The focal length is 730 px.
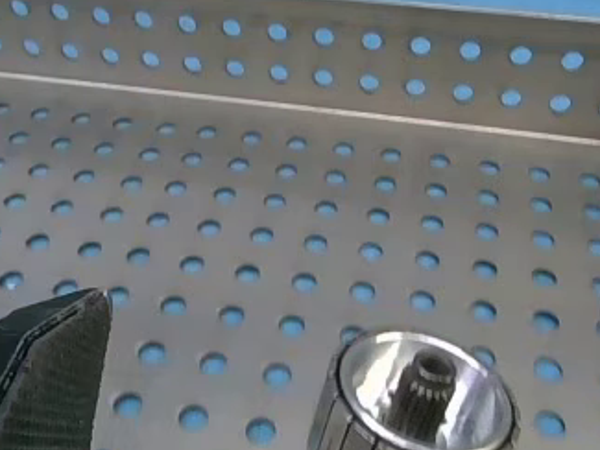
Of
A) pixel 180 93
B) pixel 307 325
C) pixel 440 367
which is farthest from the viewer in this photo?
pixel 180 93

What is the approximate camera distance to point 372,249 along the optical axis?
0.198 metres

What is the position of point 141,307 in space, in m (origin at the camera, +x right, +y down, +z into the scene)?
(-0.040, 0.021, 0.180)

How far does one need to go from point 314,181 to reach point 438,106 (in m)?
0.057

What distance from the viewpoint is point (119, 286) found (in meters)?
0.185

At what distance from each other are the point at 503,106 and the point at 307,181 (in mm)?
75

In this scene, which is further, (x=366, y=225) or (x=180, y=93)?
(x=180, y=93)

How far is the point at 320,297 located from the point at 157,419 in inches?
2.02

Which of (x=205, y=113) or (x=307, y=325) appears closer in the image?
(x=307, y=325)

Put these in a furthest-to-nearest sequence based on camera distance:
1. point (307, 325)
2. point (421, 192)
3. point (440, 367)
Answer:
1. point (421, 192)
2. point (307, 325)
3. point (440, 367)

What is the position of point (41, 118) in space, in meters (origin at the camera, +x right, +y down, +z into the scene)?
(-0.087, -0.036, 0.239)

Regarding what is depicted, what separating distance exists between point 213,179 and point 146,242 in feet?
0.103

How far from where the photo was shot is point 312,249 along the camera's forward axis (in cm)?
19.7

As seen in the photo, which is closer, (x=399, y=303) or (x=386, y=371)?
(x=386, y=371)

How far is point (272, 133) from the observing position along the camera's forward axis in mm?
234

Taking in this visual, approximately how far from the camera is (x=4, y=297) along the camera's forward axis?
0.595ft

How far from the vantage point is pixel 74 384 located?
8.6 centimetres

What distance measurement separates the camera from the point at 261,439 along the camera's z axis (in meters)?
0.155

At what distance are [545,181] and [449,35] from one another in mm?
57

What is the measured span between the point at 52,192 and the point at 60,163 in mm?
14

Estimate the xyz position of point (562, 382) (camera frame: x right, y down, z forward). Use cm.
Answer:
(5.9, 3.6, 16.5)

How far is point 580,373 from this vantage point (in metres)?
0.167

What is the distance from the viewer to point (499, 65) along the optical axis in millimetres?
238
